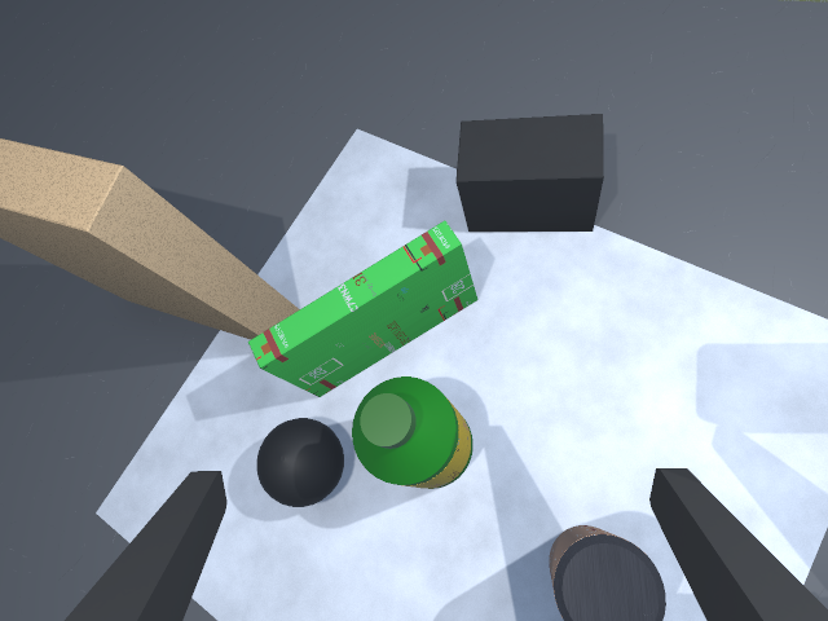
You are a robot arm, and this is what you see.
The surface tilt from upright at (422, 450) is 37 deg.
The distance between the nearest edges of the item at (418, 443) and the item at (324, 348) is 2.0 inches.
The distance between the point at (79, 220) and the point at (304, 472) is 8.6 inches.
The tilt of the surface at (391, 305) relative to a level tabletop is 90 deg.
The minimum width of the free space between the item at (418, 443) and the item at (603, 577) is 3.2 inches.
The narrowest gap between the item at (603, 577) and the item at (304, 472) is 6.4 inches.
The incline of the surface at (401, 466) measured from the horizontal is 53 deg.
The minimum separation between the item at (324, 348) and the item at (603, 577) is 7.4 inches.
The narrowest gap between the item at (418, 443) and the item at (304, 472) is 1.2 inches.
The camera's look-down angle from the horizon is 67 deg.
